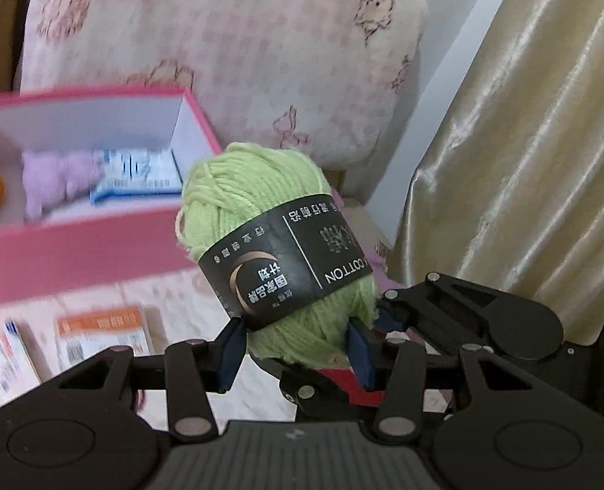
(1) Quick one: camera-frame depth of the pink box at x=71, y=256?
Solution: 25.2 cm
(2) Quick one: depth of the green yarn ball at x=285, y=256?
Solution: 14.4 cm
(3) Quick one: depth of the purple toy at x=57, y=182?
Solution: 31.7 cm
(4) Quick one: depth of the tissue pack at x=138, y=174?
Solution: 39.5 cm
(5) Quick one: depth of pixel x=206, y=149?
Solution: 37.0 cm
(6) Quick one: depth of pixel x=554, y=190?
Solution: 54.5 cm
